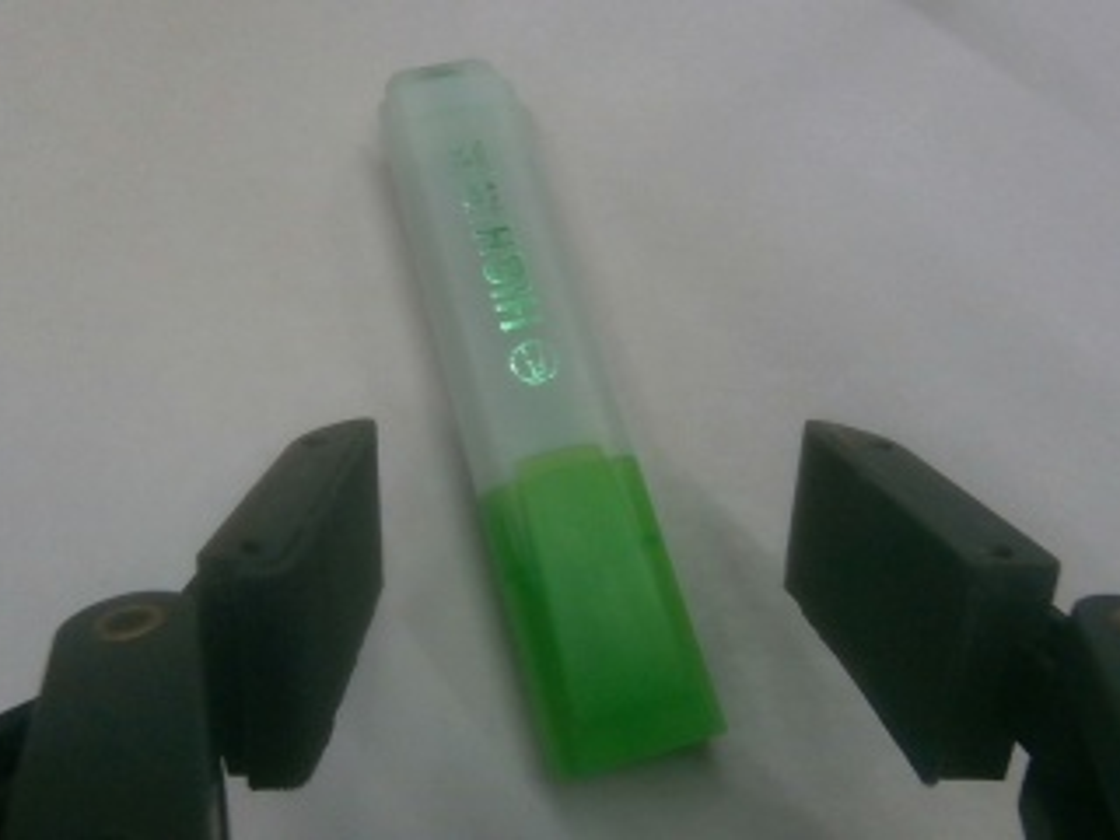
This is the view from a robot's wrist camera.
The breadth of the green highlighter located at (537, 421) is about 2.3 centimetres.
